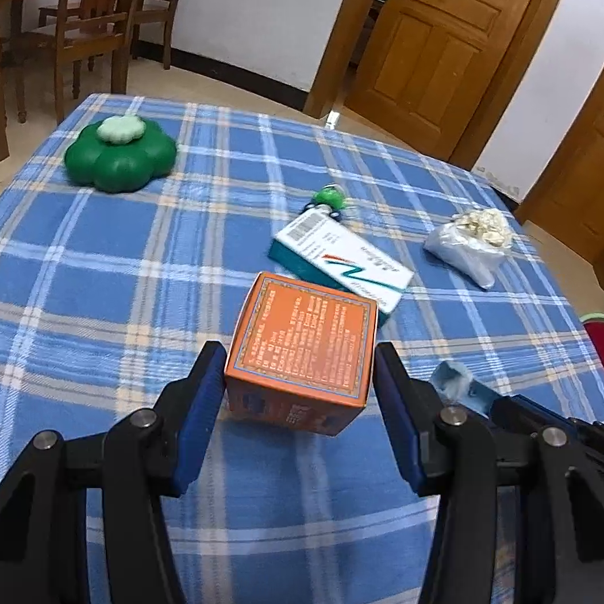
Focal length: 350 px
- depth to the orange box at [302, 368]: 110 mm
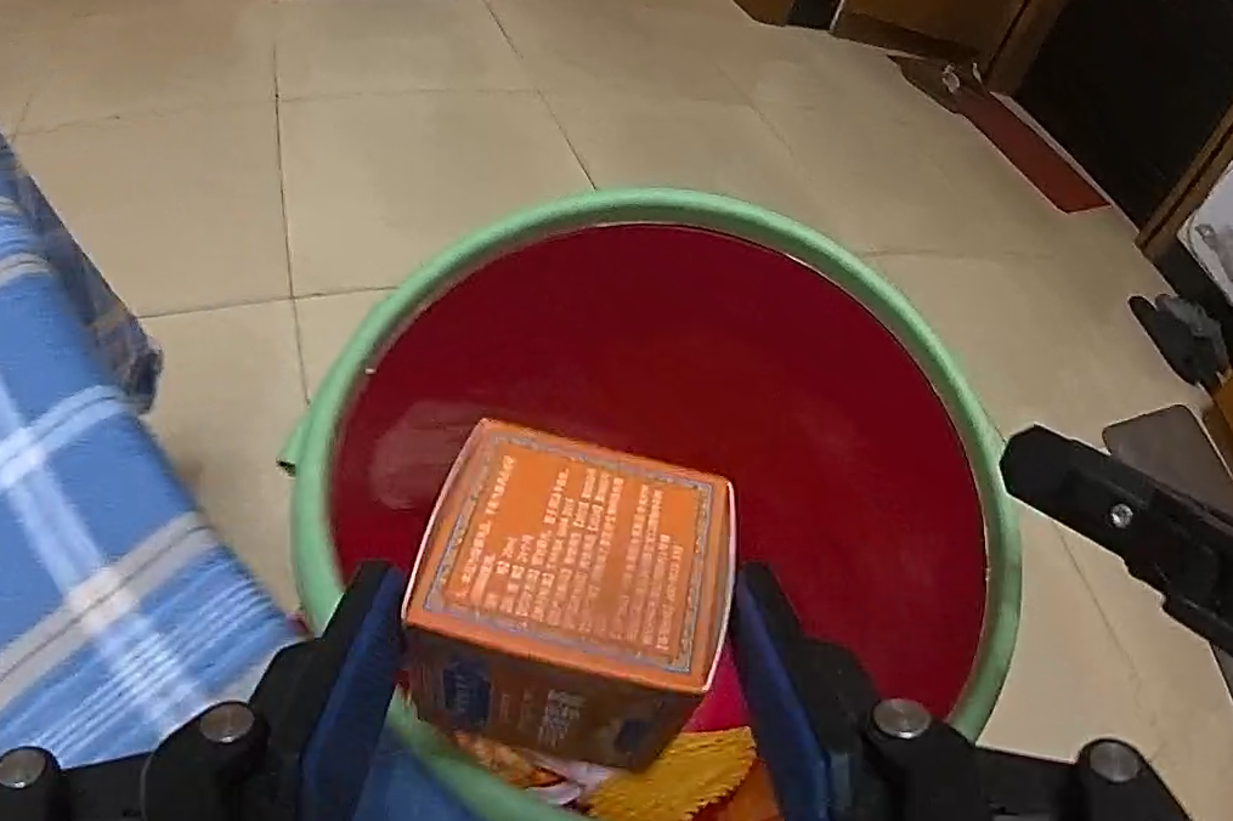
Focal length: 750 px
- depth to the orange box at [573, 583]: 113 mm
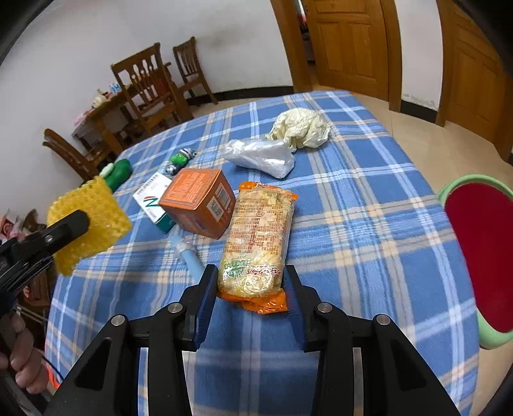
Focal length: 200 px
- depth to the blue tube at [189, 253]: 153 mm
